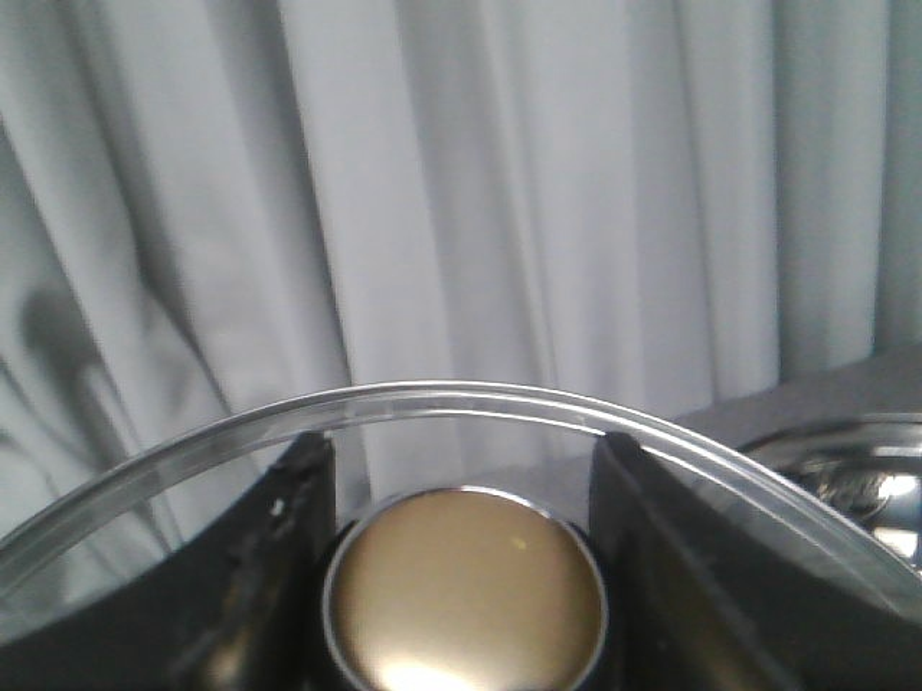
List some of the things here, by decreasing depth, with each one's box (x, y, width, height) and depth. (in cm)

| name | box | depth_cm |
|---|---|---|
| white curtain | [0, 0, 922, 533] | 51.2 |
| silver metal pot | [740, 413, 182, 156] | 38.1 |

